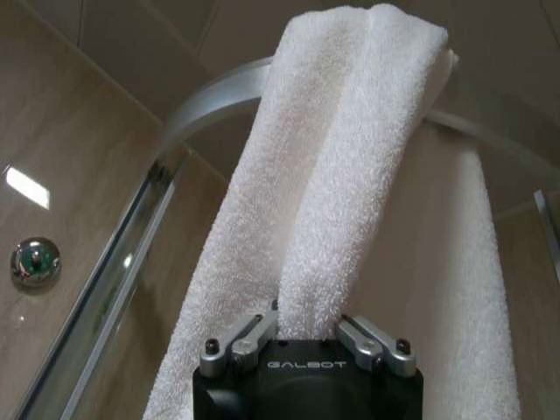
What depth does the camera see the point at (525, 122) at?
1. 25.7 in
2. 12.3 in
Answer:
2
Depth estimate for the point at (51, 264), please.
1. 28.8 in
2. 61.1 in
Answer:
1
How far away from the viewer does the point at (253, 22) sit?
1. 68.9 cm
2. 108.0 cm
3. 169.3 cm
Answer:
1
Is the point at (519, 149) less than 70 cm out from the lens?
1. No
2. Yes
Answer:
2
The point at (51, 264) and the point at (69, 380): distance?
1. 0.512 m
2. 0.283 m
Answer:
1
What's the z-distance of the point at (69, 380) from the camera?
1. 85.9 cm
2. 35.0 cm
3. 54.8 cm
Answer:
2
